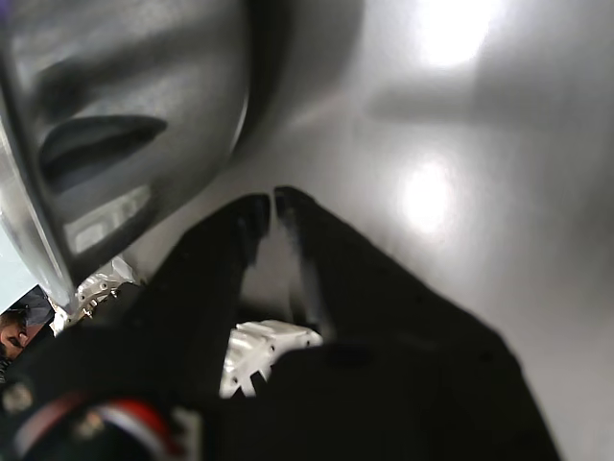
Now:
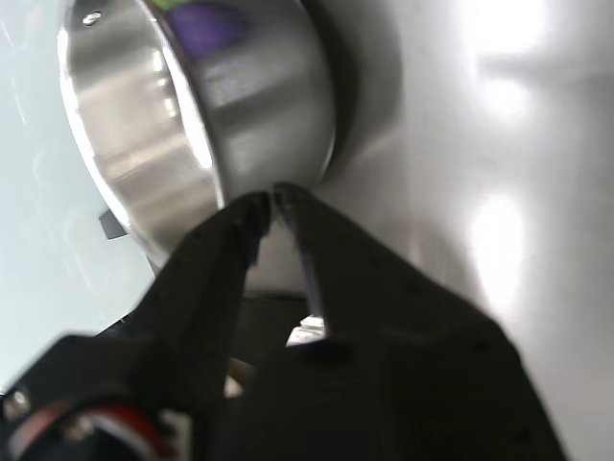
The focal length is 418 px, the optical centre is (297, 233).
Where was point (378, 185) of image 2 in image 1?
[311, 169]
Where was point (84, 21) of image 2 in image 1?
out of view
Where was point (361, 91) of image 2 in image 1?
[296, 37]
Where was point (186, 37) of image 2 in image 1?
out of view
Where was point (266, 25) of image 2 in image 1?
out of view
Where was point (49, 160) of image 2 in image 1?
out of view
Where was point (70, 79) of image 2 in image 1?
out of view
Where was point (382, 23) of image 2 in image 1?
out of view
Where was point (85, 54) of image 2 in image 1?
out of view
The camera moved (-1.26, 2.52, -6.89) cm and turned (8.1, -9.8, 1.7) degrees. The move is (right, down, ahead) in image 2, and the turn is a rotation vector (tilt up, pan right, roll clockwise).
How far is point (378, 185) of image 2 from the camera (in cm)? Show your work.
Match in image 1: (311, 169)
Lens distortion: small
Corrected for the turn = (311, 169) rotated by (-8.1, 9.8, -1.7) degrees = (382, 227)
Parallax in y = 227 − 185 = 42 px
Pixels from centre = 227 − 233 = -6 px
Depth = (focal length × move down − pixels from centre × move ahead) / parallax = (418 × 2.52 − (-6) × (-6.89)) / 42 = (1053.36 − 41.34) / 42 = 1012.02 / 42 = 24.1 cm
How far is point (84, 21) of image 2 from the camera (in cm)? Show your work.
Match in image 1: out of view, so can't triangulate
Depth ≈ 23.1 cm
